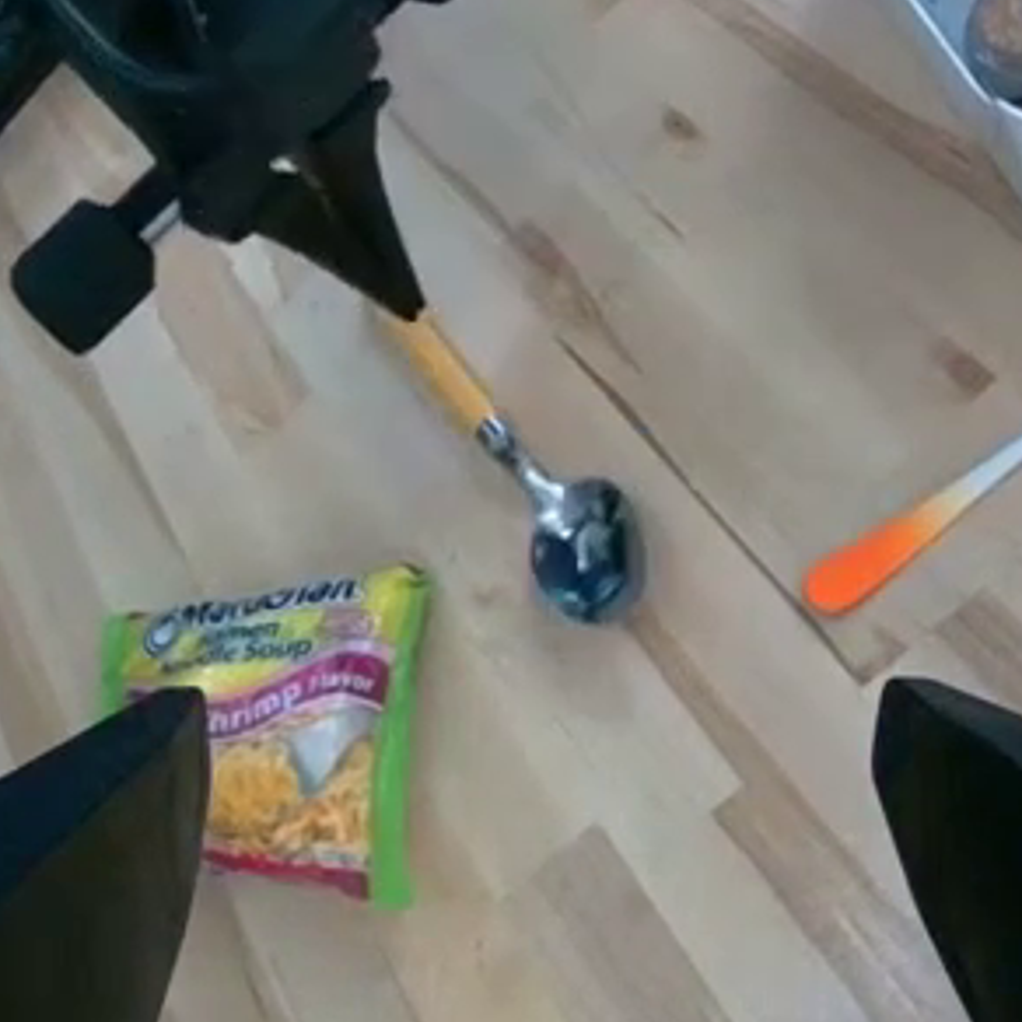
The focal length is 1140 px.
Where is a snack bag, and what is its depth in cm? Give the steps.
Location: (299, 652)
Opposite edges: (252, 870), (265, 597)
Span in the image = √((265 − 252)² + (870 − 597)²) = 273 px
Actual span ≈ 9.5 cm
Distance = focal length × actual span ÷ span in the image = 1140 × 9.5 ÷ 273 = 39.7 cm
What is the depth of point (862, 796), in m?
0.315
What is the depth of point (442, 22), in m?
0.494
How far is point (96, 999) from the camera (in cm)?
8.3
